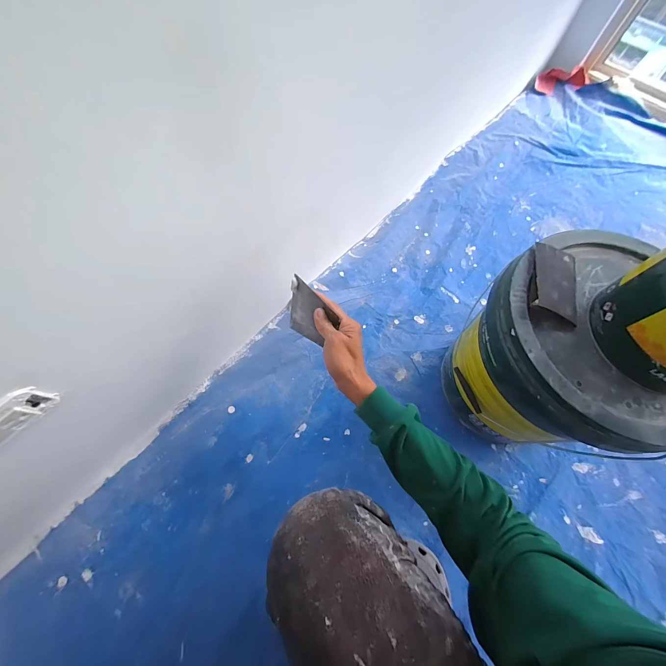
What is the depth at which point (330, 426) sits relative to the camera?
2.103ft

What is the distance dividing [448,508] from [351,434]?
0.982 ft

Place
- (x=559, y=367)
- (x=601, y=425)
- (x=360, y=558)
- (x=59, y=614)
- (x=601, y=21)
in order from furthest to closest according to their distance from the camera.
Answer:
(x=601, y=21) > (x=59, y=614) > (x=559, y=367) > (x=601, y=425) > (x=360, y=558)

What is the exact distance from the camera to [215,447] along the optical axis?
61.3 cm

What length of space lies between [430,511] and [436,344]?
0.420 meters

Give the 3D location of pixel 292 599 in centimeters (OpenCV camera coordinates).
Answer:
(-3.4, 21.8, 25.3)

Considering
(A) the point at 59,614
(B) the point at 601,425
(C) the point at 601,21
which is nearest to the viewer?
(B) the point at 601,425

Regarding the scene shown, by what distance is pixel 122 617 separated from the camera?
20.09 inches

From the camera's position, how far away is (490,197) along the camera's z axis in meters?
0.927

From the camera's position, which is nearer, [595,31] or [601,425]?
[601,425]

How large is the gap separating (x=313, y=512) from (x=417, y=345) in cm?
50.1

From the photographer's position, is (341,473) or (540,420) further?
(341,473)

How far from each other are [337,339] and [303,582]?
0.256 meters

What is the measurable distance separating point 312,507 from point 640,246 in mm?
572

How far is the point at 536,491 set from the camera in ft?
2.000

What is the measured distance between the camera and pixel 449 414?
662 mm

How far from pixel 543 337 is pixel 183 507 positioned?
2.187ft

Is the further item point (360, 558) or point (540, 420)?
point (540, 420)

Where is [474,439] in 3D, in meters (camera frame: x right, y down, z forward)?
(0.294, 0.220, 0.641)

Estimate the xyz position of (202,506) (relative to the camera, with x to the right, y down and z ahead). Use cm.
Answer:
(-24.3, 32.5, 57.7)

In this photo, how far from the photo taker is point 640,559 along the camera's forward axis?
579 mm

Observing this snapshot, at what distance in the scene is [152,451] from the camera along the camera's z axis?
607mm

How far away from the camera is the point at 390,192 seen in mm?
912
